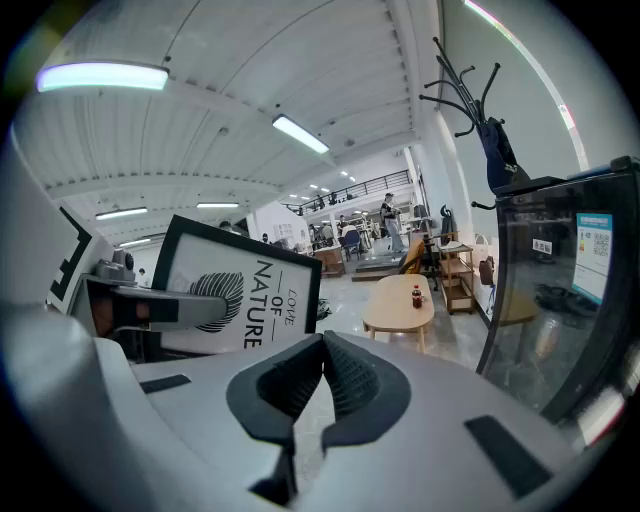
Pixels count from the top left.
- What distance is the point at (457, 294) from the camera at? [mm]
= 1535
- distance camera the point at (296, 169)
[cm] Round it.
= 358
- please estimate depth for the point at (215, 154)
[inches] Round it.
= 81
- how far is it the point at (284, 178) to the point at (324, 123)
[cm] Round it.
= 217
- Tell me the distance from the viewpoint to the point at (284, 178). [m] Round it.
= 3.92
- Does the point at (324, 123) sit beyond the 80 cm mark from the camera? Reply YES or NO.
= YES
